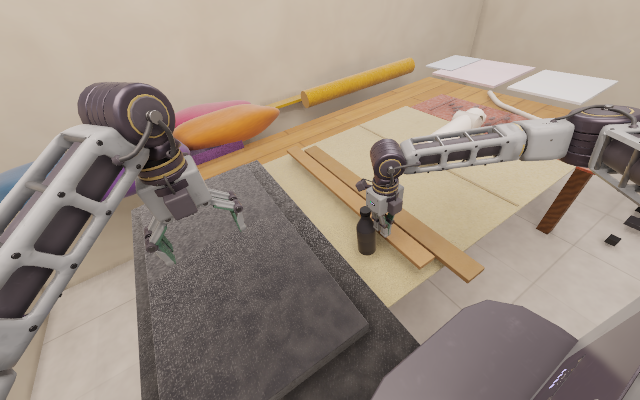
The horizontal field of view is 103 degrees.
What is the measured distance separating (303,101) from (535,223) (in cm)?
183.0

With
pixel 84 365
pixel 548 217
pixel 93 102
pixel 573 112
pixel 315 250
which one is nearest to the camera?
pixel 93 102

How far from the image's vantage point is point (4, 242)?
0.23m

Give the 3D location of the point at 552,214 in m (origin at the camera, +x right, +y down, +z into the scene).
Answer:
(1.461, 0.091, 1.602)

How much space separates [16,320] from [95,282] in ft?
6.93

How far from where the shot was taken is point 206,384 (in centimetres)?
47.7

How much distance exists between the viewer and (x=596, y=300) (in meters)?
1.35

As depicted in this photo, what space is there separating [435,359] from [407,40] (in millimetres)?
2554

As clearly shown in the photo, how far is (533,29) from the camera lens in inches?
88.22

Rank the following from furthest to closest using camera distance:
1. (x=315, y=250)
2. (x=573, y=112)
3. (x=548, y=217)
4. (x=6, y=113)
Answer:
(x=548, y=217)
(x=6, y=113)
(x=315, y=250)
(x=573, y=112)

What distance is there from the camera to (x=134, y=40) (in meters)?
1.32

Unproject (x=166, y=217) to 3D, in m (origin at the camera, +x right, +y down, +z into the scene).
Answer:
(-0.223, 0.025, 0.371)

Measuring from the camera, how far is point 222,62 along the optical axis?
157.6 centimetres

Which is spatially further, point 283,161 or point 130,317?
point 130,317

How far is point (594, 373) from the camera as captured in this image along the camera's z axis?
0.630 ft

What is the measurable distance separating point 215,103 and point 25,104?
2.813 ft

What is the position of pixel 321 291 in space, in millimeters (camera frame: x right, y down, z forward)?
(3, 212, 591)

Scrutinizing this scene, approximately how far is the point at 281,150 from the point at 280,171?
0.727ft

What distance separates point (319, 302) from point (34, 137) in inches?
67.99

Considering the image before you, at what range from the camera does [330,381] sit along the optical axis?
492 millimetres

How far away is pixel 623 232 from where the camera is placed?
1.63 meters

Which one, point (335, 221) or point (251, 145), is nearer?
point (335, 221)

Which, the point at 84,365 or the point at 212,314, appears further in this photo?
the point at 84,365
